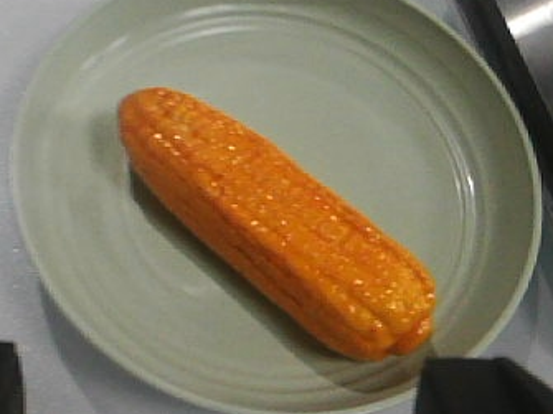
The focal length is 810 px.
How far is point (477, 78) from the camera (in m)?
0.331
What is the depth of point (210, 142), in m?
0.285
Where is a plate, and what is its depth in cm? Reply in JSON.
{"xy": [326, 61], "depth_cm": 35.1}
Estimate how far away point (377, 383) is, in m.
0.278
